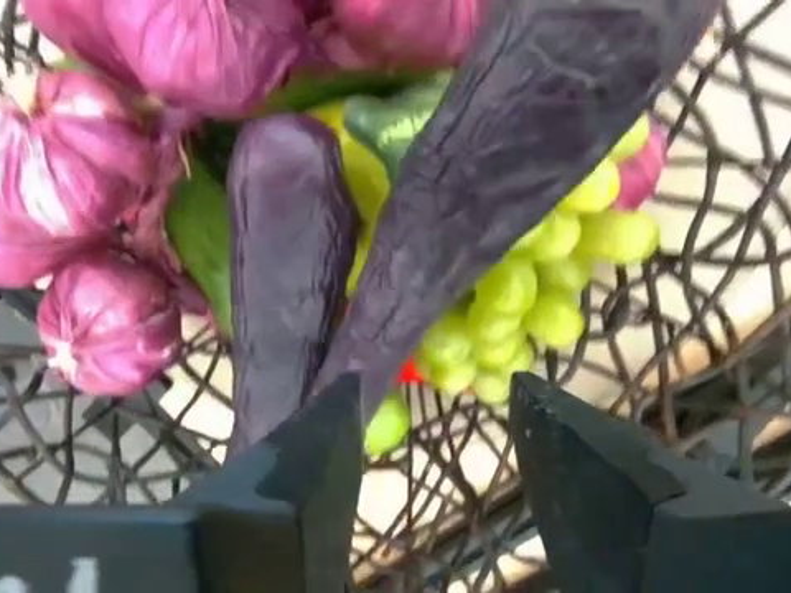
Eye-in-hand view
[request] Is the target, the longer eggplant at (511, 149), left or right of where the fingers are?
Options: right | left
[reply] right
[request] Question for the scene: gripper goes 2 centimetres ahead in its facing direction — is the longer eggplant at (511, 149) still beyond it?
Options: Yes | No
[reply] No
